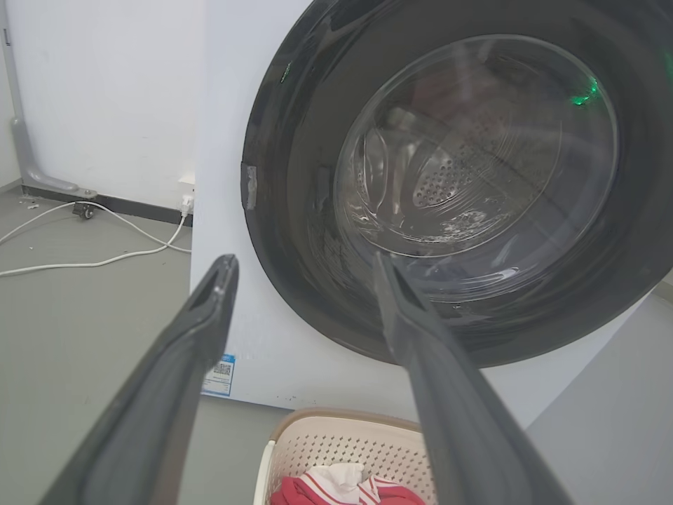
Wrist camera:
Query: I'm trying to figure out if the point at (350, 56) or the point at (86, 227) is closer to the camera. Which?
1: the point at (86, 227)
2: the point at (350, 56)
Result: 2: the point at (350, 56)
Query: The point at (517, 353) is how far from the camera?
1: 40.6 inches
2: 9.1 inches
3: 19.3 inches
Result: 3: 19.3 inches
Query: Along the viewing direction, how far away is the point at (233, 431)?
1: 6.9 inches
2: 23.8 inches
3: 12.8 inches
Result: 2: 23.8 inches
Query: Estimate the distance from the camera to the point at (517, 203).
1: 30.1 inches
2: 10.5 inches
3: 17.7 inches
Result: 3: 17.7 inches
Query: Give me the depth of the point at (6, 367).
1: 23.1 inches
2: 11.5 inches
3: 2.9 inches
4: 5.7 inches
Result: 1: 23.1 inches
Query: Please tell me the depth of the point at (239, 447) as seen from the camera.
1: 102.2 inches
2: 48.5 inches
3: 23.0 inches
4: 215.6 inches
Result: 3: 23.0 inches
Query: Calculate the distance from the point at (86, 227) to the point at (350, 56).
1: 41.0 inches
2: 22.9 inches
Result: 1: 41.0 inches
